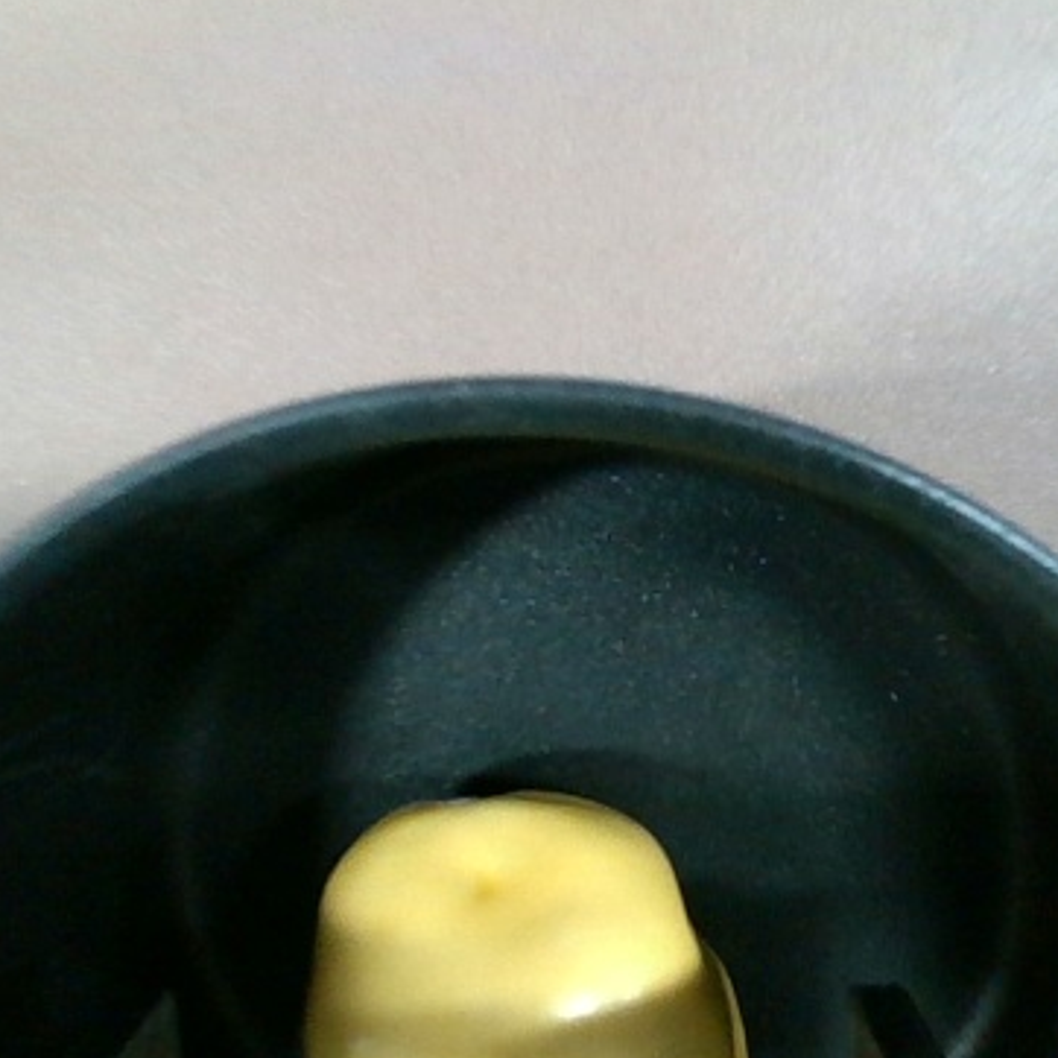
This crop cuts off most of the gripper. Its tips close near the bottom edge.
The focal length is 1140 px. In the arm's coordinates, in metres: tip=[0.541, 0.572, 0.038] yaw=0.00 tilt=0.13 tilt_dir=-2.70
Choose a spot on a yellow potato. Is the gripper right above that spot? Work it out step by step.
Yellow potato: pixel (524, 1044)
Where the gripper would land: (514, 1006)
Gap right in the image ≈ 0.004 m
Gap up in the image ≈ 0.003 m
Image right, in the arm's axes = (cos(yaw), sin(yaw)) = (cos(0.00), sin(0.00)) = (1.000, 0.000)
Image up, in the arm's axes = (-sin(yaw), cos(yaw)) = (0.000, 1.000)
Move = gap right × image right + gap up × image up = 0.004 × (1.000, 0.000) + 0.003 × (0.000, 1.000) = (0.004, 0.003) m
New position = tip + move = (0.541, 0.572) + (0.004, 0.003) = (0.545, 0.575) m
Length of the move = √(0.004² + 0.003²) = 0.005 m
Lined up (within 0.02 m)? 0.005 < 0.02, so yes
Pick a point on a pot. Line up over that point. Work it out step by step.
Pot: pixel (612, 591)
Where the gripper would land: (514, 1006)
Gap right in the image ≈ 0.012 m
Gap up in the image ≈ 0.055 m
Image right, in the arm's axes = (cos(yaw), sin(yaw)) = (cos(0.00), sin(0.00)) = (1.000, 0.000)
Image up, in the arm's axes = (-sin(yaw), cos(yaw)) = (0.000, 1.000)
Move = gap right × image right + gap up × image up = 0.012 × (1.000, 0.000) + 0.055 × (0.000, 1.000) = (0.012, 0.055) m
New position = tip + move = (0.541, 0.572) + (0.012, 0.055) = (0.553, 0.627) m
Length of the move = √(0.012² + 0.055²) = 0.056 m
Lined up already (within 0.02 m)? 0.056 ≥ 0.02, so no
